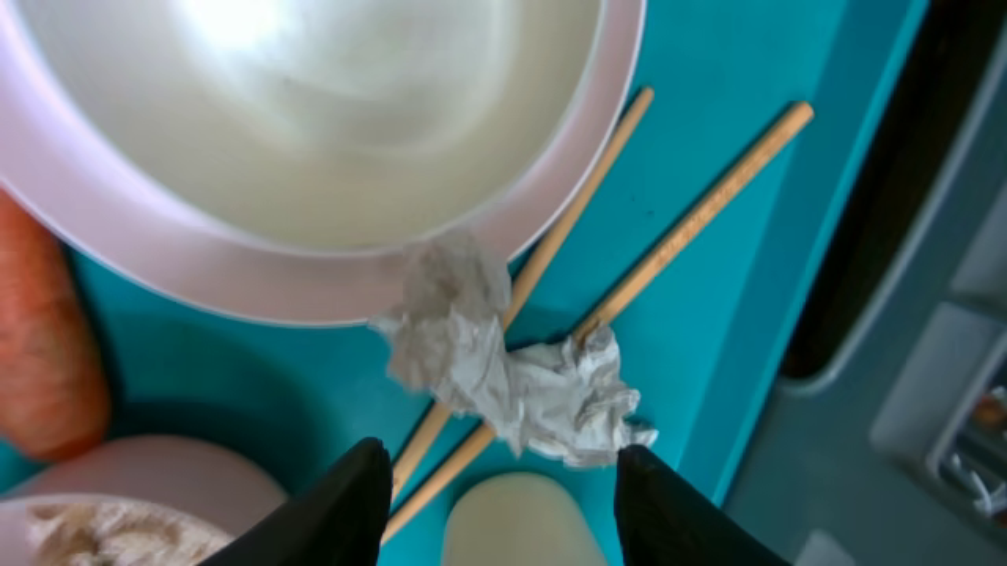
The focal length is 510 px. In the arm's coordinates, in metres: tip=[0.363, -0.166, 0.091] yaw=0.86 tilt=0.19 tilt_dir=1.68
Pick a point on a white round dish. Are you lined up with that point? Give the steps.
White round dish: at (257, 274)
Going straight down, the gripper lands at: (482, 370)
Gap right in the image: about -0.067 m
Gap up in the image: about 0.014 m
Image right, in the arm's axes = (cos(yaw), sin(yaw)) = (cos(0.86), sin(0.86)) = (0.652, 0.758)
Image up, in the arm's axes = (-sin(yaw), cos(yaw)) = (-0.758, 0.652)
Move = gap right * image right + gap up * image up = -0.067 * (0.652, 0.758) + 0.014 * (-0.758, 0.652) = (-0.054, -0.042) m
New position = tip + move = (0.363, -0.166) + (-0.054, -0.042) = (0.309, -0.208) m
Length of the move = sqrt((-0.054)^2 + (-0.042)^2) = 0.068 m
Lined up (within 0.02 m)? 0.068 >= 0.02, so no
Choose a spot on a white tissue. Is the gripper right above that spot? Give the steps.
White tissue: at (546, 392)
Going straight down, the gripper lands at: (482, 370)
Gap right in the image: about 0.025 m
Gap up in the image: about -0.030 m
Image right, in the arm's axes = (cos(yaw), sin(yaw)) = (cos(0.86), sin(0.86)) = (0.652, 0.758)
Image up, in the arm's axes = (-sin(yaw), cos(yaw)) = (-0.758, 0.652)
Move = gap right * image right + gap up * image up = 0.025 * (0.652, 0.758) + (-0.030) * (-0.758, 0.652) = (0.039, -0.001) m
New position = tip + move = (0.363, -0.166) + (0.039, -0.001) = (0.402, -0.167) m
Length of the move = sqrt(0.039^2 + (-0.001)^2) = 0.039 m
Lined up (within 0.02 m)? 0.039 >= 0.02, so no
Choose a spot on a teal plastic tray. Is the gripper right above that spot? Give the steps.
Teal plastic tray: at (280, 392)
Going straight down, the gripper lands at: (482, 370)
Gap right in the image: about -0.071 m
Gap up in the image: about -0.036 m
Image right, in the arm's axes = (cos(yaw), sin(yaw)) = (cos(0.86), sin(0.86)) = (0.652, 0.758)
Image up, in the arm's axes = (-sin(yaw), cos(yaw)) = (-0.758, 0.652)
Move = gap right * image right + gap up * image up = -0.071 * (0.652, 0.758) + (-0.036) * (-0.758, 0.652) = (-0.019, -0.077) m
New position = tip + move = (0.363, -0.166) + (-0.019, -0.077) = (0.344, -0.243) m
Length of the move = sqrt((-0.019)^2 + (-0.077)^2) = 0.079 m
Lined up (within 0.02 m)? 0.079 >= 0.02, so no
